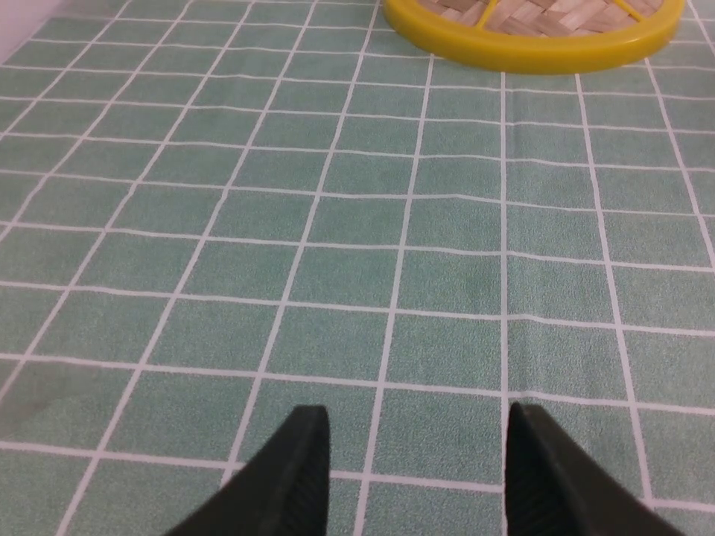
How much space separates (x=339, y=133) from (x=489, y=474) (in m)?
0.227

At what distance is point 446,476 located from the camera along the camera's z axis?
0.229 meters

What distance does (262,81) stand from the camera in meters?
0.438

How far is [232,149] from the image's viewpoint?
381 mm

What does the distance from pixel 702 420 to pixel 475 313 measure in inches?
3.74

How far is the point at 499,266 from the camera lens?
0.999 feet

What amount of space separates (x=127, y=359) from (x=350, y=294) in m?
0.094

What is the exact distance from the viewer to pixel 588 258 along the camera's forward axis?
30.7cm

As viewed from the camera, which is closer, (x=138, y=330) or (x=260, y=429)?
(x=260, y=429)

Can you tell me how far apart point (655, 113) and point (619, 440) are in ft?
0.786

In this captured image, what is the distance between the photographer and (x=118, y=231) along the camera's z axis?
0.331 meters

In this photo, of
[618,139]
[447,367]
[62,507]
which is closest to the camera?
[62,507]

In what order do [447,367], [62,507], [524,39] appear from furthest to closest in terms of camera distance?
[524,39] > [447,367] > [62,507]

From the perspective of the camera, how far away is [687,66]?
440 mm

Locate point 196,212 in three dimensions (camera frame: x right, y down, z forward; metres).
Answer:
(-0.080, -0.028, 0.340)

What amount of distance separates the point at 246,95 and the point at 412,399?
0.820 feet

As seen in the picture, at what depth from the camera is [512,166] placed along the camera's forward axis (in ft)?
1.191

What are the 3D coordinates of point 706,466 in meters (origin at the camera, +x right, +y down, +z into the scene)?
(0.121, 0.069, 0.228)

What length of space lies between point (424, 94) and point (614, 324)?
20.8 cm

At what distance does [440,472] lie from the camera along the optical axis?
0.230 m

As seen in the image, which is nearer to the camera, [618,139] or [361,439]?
[361,439]

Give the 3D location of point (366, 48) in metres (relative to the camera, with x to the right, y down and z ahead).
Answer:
(0.007, -0.153, 0.471)

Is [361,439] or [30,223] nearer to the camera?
[361,439]
